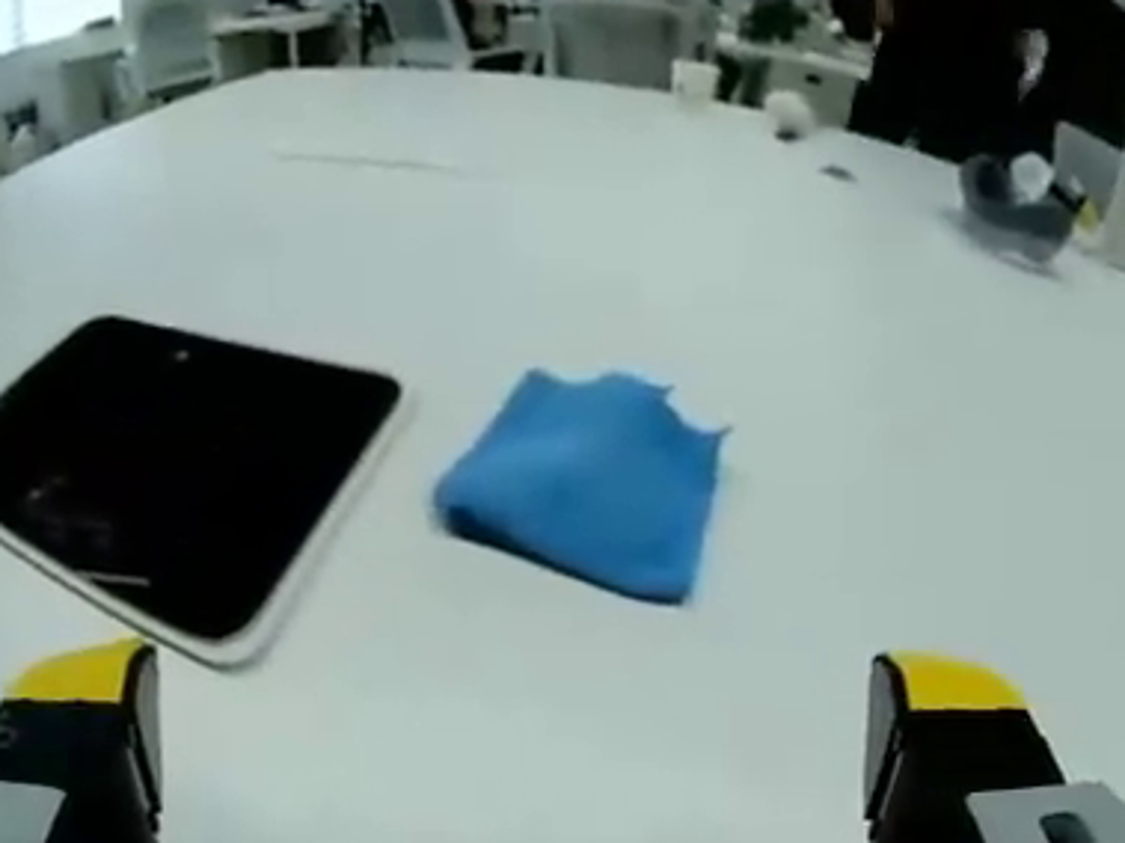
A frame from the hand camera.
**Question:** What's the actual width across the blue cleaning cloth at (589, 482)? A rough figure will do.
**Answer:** 10 cm

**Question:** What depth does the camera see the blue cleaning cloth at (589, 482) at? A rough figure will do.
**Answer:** 23 cm

